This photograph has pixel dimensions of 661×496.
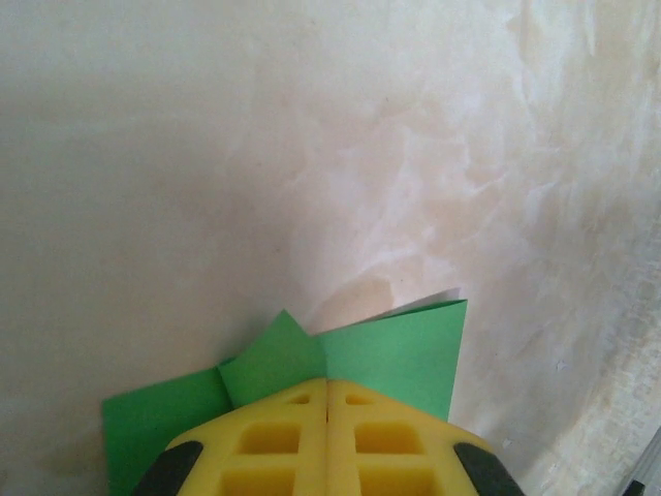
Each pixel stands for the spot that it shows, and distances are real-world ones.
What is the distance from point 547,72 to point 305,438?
13.4cm

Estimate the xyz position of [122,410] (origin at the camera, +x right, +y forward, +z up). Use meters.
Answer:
(-0.033, 0.066, -0.026)

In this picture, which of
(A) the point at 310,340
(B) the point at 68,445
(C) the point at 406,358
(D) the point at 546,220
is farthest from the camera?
(D) the point at 546,220

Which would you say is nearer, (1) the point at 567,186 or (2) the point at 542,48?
(2) the point at 542,48

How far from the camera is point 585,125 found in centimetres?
15.9

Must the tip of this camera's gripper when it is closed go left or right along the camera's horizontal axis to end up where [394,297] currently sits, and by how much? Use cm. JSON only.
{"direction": "right", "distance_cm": 1.7}

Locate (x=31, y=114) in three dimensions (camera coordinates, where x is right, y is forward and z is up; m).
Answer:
(-0.037, 0.051, 0.017)

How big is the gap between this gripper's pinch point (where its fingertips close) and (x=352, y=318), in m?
0.02

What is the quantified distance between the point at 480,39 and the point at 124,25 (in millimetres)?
88

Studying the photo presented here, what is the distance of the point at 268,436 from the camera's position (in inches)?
2.89

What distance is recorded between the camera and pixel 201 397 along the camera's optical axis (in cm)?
7.5

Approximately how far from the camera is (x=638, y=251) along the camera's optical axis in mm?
251

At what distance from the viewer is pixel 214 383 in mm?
76

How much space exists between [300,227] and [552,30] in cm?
11.1

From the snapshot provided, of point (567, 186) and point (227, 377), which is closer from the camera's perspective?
point (227, 377)

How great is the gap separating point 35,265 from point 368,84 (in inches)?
2.66

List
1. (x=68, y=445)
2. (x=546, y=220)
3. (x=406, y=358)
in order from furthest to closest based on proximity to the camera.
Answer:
(x=546, y=220)
(x=406, y=358)
(x=68, y=445)

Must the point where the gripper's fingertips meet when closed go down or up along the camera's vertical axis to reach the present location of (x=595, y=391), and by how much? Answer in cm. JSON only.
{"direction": "down", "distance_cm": 5.4}

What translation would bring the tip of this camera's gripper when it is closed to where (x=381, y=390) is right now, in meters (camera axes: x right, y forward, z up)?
(0.015, 0.015, -0.003)

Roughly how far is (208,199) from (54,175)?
22 millimetres

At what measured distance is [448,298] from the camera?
0.12 m

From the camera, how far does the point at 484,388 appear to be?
0.15m

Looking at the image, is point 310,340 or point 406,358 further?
point 406,358

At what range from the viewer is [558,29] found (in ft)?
0.43

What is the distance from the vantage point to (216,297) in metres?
0.07

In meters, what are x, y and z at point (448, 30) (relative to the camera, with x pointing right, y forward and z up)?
(0.030, 0.097, 0.053)

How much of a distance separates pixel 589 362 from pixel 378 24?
23.3 centimetres
